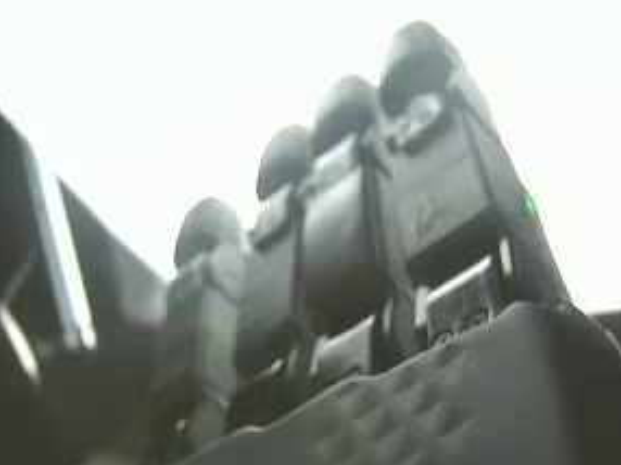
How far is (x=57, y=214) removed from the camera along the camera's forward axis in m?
0.828

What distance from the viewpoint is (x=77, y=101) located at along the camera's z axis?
740 millimetres

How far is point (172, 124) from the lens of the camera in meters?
0.748

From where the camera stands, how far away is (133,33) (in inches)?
26.29

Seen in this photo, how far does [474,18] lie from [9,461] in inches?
33.48

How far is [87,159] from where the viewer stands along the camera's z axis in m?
0.811

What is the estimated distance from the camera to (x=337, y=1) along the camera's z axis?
625 millimetres

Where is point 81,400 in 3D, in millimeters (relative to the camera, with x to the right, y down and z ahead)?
(-330, 243, 986)

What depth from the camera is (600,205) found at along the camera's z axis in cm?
75.4

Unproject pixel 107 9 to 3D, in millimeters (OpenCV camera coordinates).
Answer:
(-186, -203, 656)

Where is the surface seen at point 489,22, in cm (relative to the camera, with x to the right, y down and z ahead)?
(14.4, -17.0, 62.9)

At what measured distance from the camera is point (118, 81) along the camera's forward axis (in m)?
0.712

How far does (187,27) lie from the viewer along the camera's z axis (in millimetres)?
656
